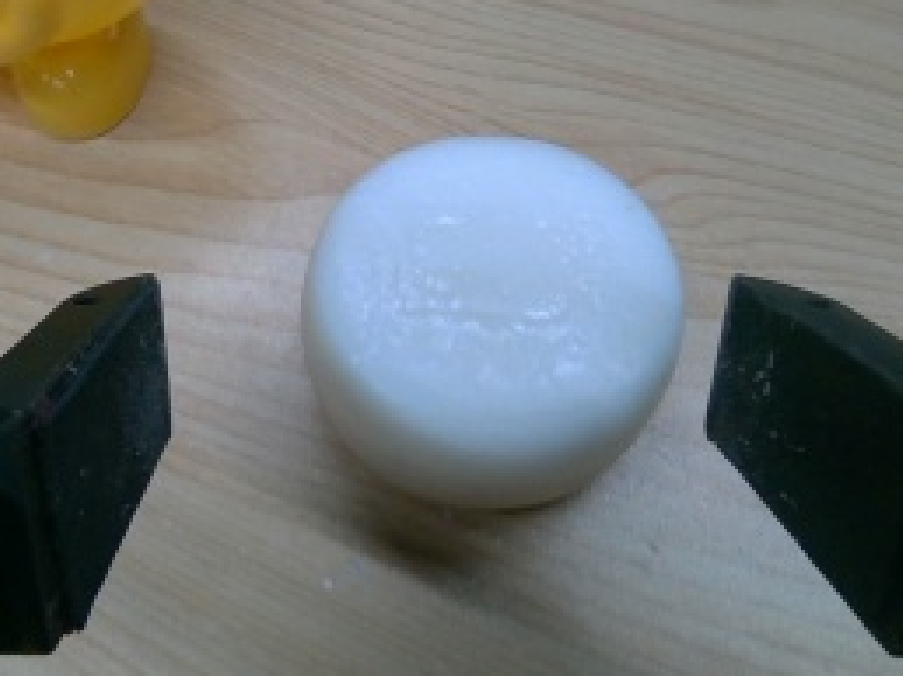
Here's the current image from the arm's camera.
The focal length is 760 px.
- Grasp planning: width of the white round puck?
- 0.060 meters
